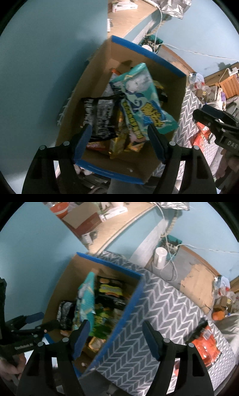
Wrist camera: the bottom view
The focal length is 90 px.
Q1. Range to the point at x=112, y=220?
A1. Around 347 millimetres.

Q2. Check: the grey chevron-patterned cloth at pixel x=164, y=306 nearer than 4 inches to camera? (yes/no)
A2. No

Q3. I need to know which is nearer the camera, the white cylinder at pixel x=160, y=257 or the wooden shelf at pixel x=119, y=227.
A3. That's the wooden shelf.

